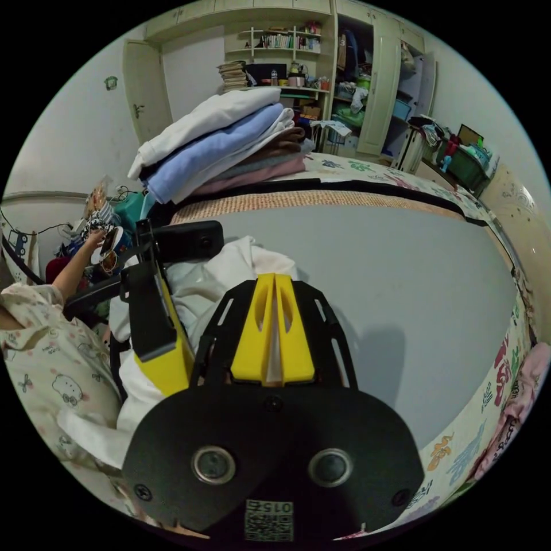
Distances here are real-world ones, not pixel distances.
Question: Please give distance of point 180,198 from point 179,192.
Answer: 0.034 m

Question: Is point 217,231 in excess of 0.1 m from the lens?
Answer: yes

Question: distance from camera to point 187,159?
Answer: 0.375 m

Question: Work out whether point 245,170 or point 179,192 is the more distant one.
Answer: point 245,170

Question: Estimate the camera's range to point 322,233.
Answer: 0.429 m

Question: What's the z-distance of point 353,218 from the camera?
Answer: 0.469 m

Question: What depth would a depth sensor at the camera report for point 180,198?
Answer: 0.501 m

